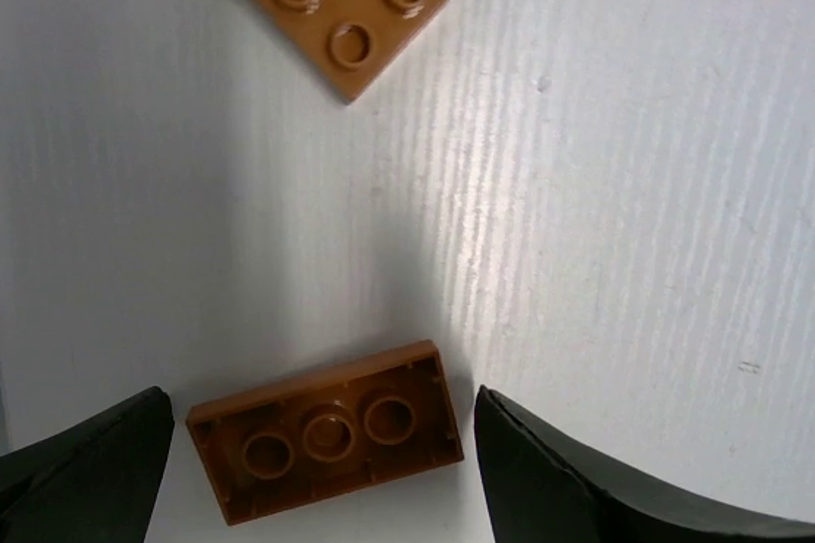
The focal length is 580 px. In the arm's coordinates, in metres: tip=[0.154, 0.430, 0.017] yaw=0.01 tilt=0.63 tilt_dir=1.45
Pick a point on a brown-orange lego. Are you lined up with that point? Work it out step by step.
Brown-orange lego: at (320, 435)
Where the gripper would land, going straight down: (321, 401)
Error right in the picture ≈ 0.000 m
Error up in the picture ≈ -0.008 m
Picture right, in the arm's axes = (cos(yaw), sin(yaw)) = (cos(0.01), sin(0.01)) = (1.000, 0.010)
Picture up, in the arm's axes = (-sin(yaw), cos(yaw)) = (-0.010, 1.000)
Move = error right * picture right + error up * picture up = 0.000 * (1.000, 0.010) + (-0.008) * (-0.010, 1.000) = (0.000, -0.008) m
Target = tip + move = (0.154, 0.430) + (0.000, -0.008) = (0.154, 0.422) m
Distance to move = sqrt(0.000^2 + (-0.008)^2) = 0.008 m
Lined up (within 0.02 m)? 0.008 < 0.02, so yes
